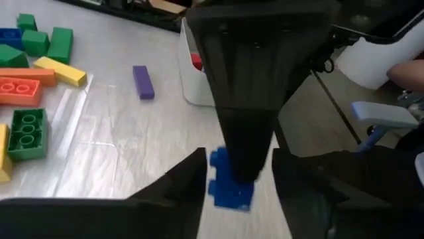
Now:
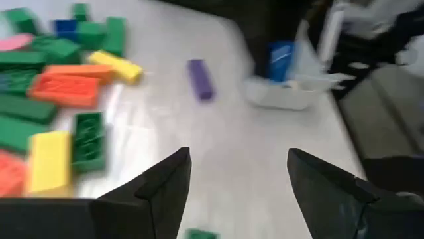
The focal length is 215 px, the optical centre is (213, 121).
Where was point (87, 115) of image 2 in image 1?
[27, 111]
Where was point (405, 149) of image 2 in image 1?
[353, 149]
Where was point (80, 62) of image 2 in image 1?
[23, 66]
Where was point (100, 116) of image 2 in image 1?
[41, 112]
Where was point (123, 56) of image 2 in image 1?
[67, 62]
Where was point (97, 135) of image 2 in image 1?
[36, 129]
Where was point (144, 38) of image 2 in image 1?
[91, 47]
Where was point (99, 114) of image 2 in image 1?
[39, 111]
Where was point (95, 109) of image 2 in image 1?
[37, 106]
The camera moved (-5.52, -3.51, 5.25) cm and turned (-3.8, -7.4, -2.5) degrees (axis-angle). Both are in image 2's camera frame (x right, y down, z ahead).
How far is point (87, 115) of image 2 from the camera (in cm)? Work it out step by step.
In image 1: (27, 111)
Lens distortion: small
Corrected for the turn = (27, 111) rotated by (3.8, 7.4, 2.5) degrees = (71, 91)
Shift in y = 91 - 115 = -24 px
Pixels from centre = 91 - 121 = -30 px
Depth = (focal length × move down - pixels from centre × move ahead) / shift = (215 × (-3.51) - (-30) × 5.25) / (-24) = (-754.65 - (-157.5)) / (-24) = -597.15 / (-24) = 24.9 cm
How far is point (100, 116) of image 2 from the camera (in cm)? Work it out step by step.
In image 1: (41, 112)
Lens distortion: small
Corrected for the turn = (41, 112) rotated by (3.8, 7.4, 2.5) degrees = (82, 93)
Shift in y = 93 - 116 = -23 px
Pixels from centre = 93 - 121 = -28 px
Depth = (focal length × move down - pixels from centre × move ahead) / shift = (215 × (-3.51) - (-28) × 5.25) / (-23) = (-754.65 - (-147)) / (-23) = -607.65 / (-23) = 26.4 cm
